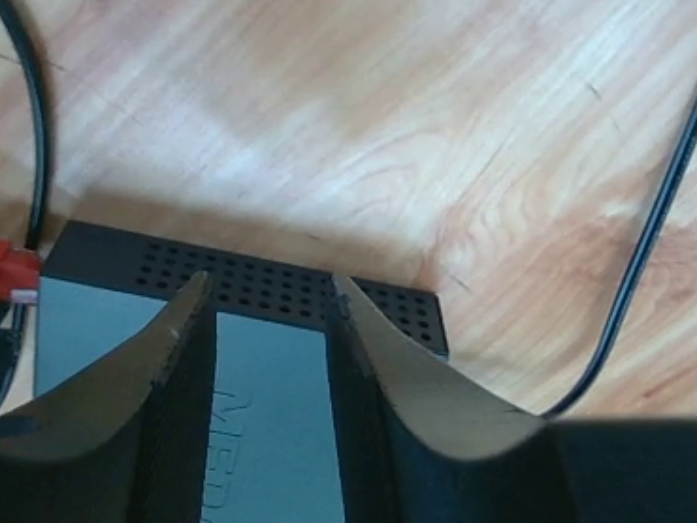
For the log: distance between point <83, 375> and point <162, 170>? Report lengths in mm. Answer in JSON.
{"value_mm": 92}
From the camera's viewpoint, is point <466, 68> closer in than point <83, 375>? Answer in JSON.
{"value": false}
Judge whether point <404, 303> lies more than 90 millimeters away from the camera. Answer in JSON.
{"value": true}
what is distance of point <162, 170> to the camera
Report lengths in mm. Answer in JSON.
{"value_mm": 176}
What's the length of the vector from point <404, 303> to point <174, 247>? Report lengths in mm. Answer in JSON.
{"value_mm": 61}
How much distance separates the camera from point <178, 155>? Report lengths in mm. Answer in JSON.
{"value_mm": 174}
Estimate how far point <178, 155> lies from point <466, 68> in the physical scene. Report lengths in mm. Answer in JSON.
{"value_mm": 71}
